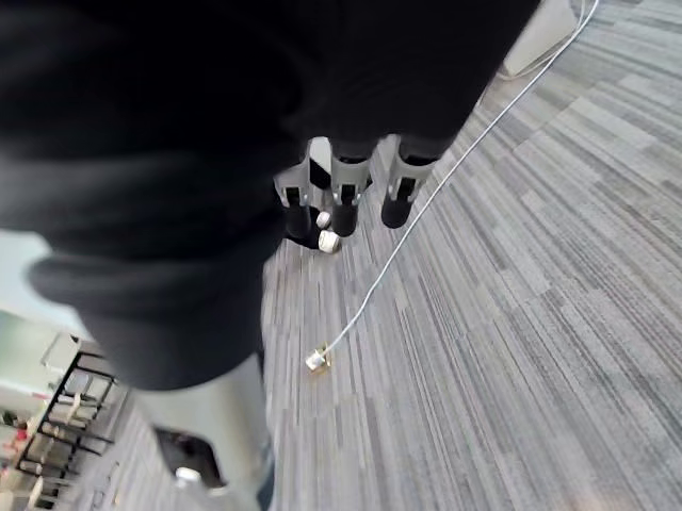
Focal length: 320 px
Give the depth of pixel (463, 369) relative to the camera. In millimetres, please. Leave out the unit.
693
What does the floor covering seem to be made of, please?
It seems to be made of woven carpet fabric.
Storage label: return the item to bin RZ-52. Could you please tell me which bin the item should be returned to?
The item should be returned to bin RZ-52.
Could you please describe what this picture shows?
A black and silver robotic hand is held above a grey striped carpet, with a thin pale cable lying across the floor and some furniture blurred in the background.
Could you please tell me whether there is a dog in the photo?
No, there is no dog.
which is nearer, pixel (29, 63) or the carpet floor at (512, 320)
pixel (29, 63)
